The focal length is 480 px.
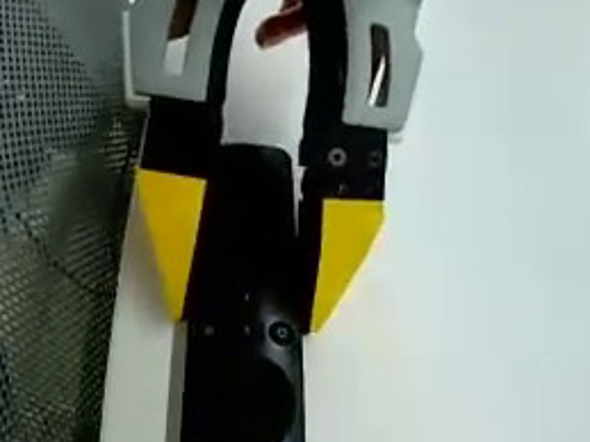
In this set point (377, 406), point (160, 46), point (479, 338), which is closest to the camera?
point (160, 46)

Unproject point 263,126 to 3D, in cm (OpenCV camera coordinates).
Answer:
(-1.5, -4.7, 23.2)

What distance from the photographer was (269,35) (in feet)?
0.585

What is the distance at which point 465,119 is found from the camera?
0.259m

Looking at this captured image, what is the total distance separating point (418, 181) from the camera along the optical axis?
0.222 meters

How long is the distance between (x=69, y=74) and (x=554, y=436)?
0.860ft

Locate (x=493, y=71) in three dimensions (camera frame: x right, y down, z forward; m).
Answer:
(0.136, -0.105, 0.299)

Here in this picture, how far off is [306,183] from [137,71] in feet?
0.208

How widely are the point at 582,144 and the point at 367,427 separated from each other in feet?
0.766

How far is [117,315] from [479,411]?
13.8 cm

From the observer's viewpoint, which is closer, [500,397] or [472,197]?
[500,397]

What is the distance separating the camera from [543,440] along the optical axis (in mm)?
151

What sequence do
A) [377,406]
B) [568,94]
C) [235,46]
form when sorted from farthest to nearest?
1. [568,94]
2. [235,46]
3. [377,406]

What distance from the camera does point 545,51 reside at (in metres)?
0.342

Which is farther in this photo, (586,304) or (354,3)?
(586,304)

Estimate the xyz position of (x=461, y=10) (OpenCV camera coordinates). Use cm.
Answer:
(14.0, -17.8, 35.6)

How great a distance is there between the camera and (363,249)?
152mm

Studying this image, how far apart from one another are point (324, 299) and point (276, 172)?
5.7 centimetres

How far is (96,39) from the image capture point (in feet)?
0.731

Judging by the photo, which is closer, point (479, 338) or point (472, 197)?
point (479, 338)

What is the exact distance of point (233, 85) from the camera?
24.9 cm

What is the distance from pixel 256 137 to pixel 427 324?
0.116 meters

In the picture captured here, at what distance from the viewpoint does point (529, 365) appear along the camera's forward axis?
17.0 cm
